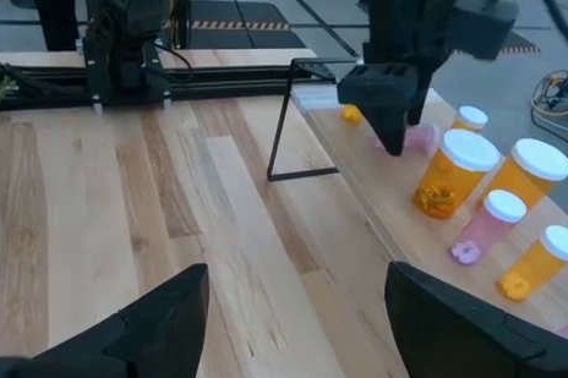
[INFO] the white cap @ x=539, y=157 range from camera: 13 inches
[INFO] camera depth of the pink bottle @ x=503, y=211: 11 inches
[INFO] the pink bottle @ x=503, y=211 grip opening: 1 inch
